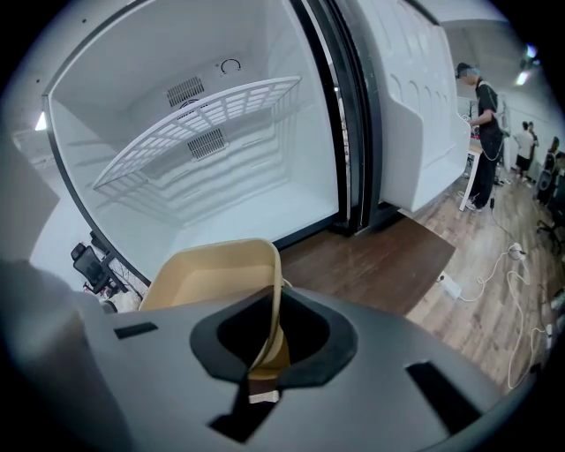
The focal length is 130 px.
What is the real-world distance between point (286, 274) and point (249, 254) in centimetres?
9.9

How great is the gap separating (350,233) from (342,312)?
0.659 ft

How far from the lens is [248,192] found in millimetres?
373

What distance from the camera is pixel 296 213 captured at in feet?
0.830

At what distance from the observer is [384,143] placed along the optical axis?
0.126 m

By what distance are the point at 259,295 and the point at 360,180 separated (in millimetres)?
182

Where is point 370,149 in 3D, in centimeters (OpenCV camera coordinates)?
(10.8, -8.8, 13.1)

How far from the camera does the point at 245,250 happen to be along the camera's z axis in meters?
0.144

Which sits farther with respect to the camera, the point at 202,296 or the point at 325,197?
the point at 325,197

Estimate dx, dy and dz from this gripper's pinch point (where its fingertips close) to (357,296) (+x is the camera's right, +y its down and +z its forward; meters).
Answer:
(0.113, 0.048, 0.049)

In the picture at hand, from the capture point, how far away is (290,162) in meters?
0.313

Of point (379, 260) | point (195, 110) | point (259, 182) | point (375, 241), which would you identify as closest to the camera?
point (195, 110)

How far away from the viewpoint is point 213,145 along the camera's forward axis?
287 mm

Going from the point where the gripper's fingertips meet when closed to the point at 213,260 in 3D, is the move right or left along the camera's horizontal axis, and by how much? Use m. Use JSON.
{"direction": "left", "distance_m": 0.078}

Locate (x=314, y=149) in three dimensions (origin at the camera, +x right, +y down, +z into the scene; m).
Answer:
(0.056, -0.121, 0.200)

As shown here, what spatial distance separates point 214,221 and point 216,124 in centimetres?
23.2

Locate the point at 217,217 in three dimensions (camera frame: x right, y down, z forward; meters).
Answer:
(-0.170, -0.014, 0.337)

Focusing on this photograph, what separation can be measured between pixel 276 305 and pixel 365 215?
0.608 ft

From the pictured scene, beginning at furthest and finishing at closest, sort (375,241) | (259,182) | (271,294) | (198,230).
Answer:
(259,182), (198,230), (375,241), (271,294)

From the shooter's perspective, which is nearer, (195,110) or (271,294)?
(271,294)

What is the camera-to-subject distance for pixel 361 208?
18.9cm

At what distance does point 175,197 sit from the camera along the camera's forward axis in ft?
1.018

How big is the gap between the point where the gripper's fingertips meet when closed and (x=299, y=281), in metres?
0.109

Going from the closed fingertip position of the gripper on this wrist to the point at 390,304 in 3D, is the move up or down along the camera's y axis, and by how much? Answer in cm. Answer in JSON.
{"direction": "down", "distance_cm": 5.5}

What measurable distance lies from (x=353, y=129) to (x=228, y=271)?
231 mm

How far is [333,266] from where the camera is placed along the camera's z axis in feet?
0.670
